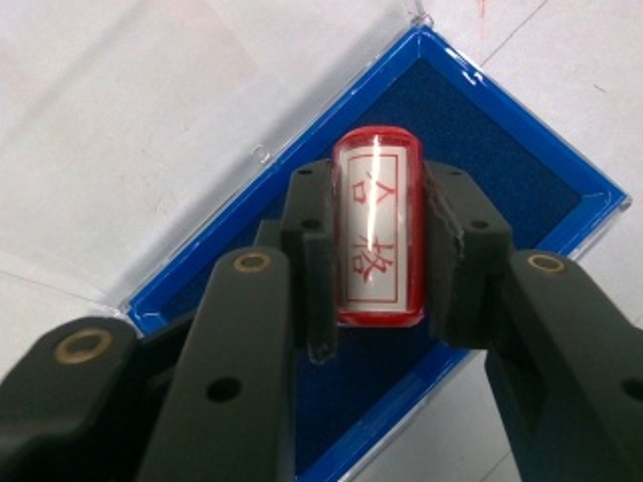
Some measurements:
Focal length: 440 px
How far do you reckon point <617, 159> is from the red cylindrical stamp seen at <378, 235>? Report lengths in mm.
I get 92 millimetres.
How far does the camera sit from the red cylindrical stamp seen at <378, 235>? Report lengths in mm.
Somewhere near 101 millimetres.
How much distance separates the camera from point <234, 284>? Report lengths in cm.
Roughly 7.5 centimetres.
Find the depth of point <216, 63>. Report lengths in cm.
Somewhere near 16.4 centimetres.
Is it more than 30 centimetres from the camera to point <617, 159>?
no
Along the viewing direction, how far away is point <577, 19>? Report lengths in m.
Its depth is about 0.143 metres.
